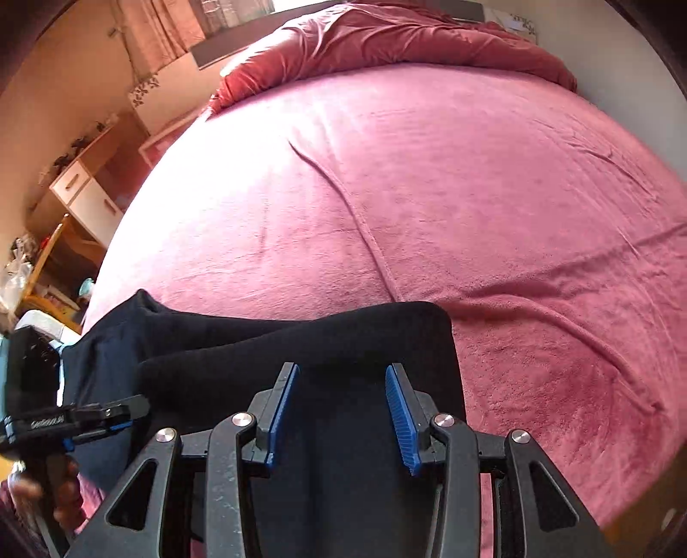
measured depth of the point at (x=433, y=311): 14.5cm.
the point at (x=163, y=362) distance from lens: 16.9cm.
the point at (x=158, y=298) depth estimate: 27.9cm.
